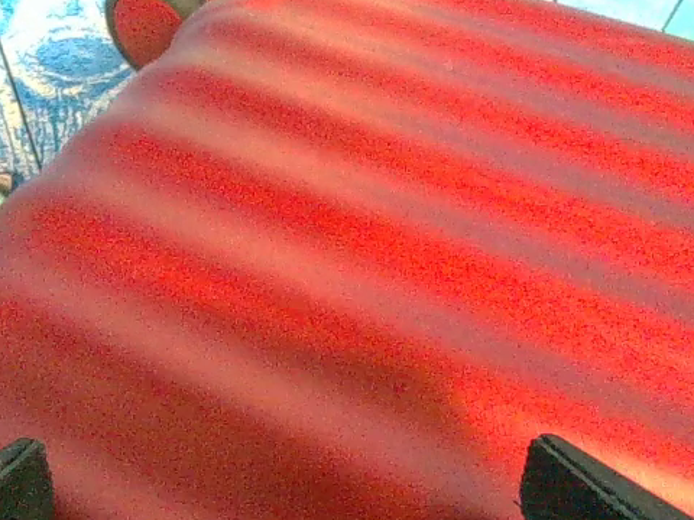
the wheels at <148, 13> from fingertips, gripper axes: 63 millimeters left, then 62 millimeters up, then 208 millimeters forward.
